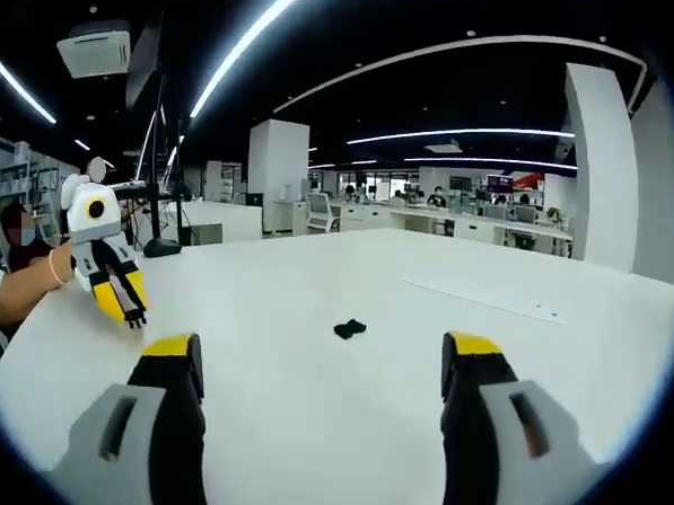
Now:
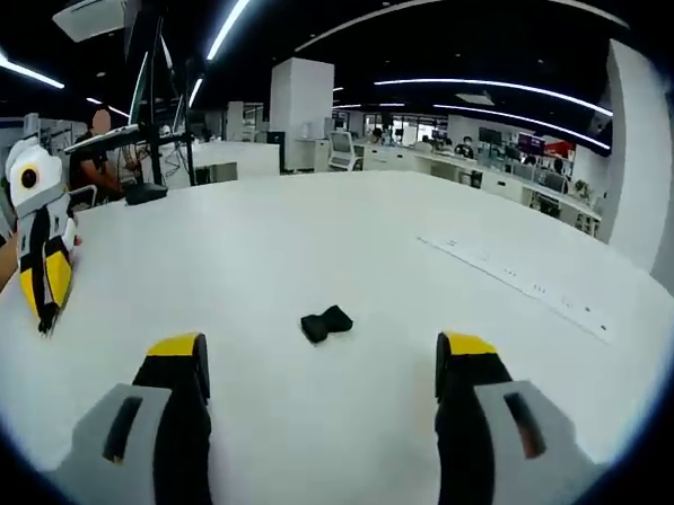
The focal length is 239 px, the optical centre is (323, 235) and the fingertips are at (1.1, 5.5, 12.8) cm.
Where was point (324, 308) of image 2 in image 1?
[346, 320]
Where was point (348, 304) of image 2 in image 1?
[359, 319]
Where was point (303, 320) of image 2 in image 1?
[335, 327]
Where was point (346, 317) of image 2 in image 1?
[360, 324]
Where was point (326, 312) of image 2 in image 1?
[348, 323]
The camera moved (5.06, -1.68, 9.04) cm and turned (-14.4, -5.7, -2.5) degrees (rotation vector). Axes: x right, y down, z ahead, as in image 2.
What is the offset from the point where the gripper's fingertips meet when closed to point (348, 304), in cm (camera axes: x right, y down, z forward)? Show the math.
In image 1: (359, 319)
Lens distortion: too large to triangulate
Estimated depth ≈ 16.8 cm
Right of the camera ≈ 1.8 cm
Down from the camera ≈ 5.1 cm
Offset = (right, down, depth) − fingertips = (1.8, 5.1, 16.8) − (1.1, 5.5, 12.8) = (0.7, -0.4, 4.0) cm
Between the fingers? no
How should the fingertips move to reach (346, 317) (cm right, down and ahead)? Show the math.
In image 1: (360, 324)
Lens distortion: too large to triangulate
Estimated depth ≈ 14.6 cm
Right of the camera ≈ 1.5 cm
Down from the camera ≈ 5.3 cm
Offset = (right, down, depth) − fingertips = (1.5, 5.3, 14.6) − (1.1, 5.5, 12.8) = (0.4, -0.2, 1.8) cm
Between the fingers? no
